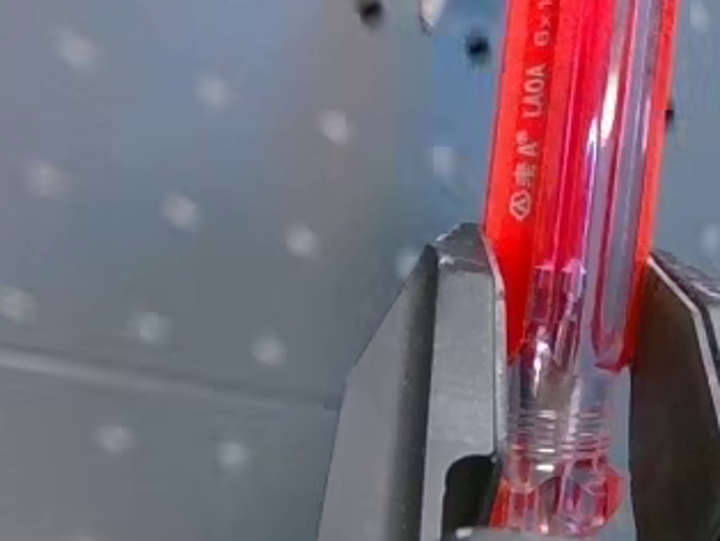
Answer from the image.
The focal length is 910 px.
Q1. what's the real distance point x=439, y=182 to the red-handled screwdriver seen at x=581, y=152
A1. 35 mm or so.

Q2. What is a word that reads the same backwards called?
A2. A palindrome

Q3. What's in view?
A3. A red and clear screwdriver handle between two metal gripper jaws, in front of a grey surface dotted with pale spots and a few dark ones.

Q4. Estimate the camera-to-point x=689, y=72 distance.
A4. 199 mm from the camera.

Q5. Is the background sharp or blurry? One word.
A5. Blurry

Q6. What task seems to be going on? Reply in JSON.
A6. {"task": "gripping a tool by its handle"}

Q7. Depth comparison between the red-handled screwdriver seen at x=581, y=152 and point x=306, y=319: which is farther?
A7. Point x=306, y=319 is the more distant one.

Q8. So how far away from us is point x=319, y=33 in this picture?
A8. It's 180 mm away.

